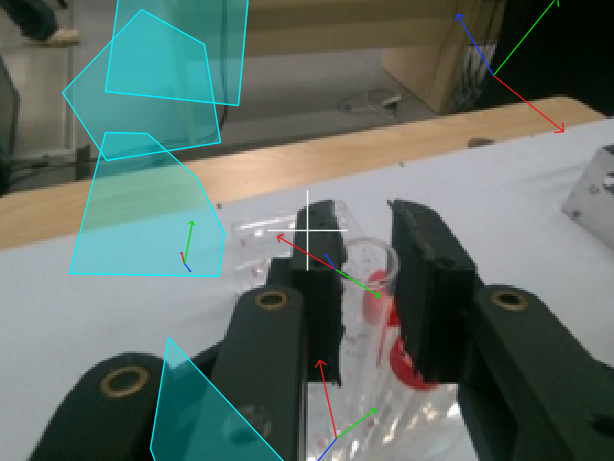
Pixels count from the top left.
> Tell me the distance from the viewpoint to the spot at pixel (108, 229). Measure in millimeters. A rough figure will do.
353 mm
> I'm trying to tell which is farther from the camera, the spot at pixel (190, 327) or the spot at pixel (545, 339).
The spot at pixel (190, 327)
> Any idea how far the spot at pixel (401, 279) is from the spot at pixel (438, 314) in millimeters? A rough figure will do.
19 mm
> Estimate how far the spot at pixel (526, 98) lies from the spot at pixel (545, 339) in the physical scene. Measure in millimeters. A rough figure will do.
1582 mm
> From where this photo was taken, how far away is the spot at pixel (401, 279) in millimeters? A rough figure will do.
100 mm
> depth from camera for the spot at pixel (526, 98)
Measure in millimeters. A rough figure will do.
1394 mm
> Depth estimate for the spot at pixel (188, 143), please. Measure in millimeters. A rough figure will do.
1662 mm
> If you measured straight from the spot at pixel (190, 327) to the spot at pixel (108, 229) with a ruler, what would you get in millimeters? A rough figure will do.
126 mm
